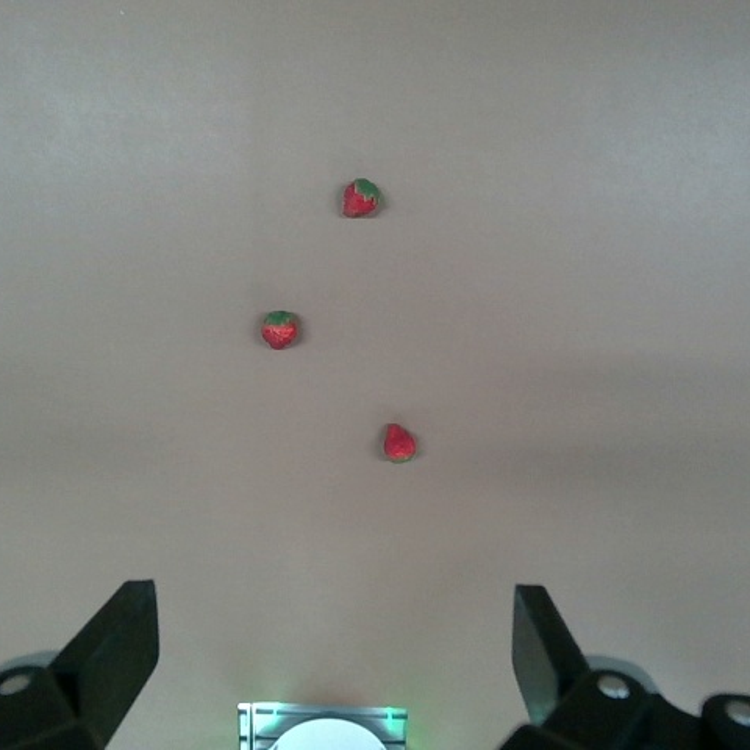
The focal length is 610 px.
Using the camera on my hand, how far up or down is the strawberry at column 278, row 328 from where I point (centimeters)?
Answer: 5.8 centimeters up
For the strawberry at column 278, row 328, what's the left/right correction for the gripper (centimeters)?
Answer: 8.0 centimeters left
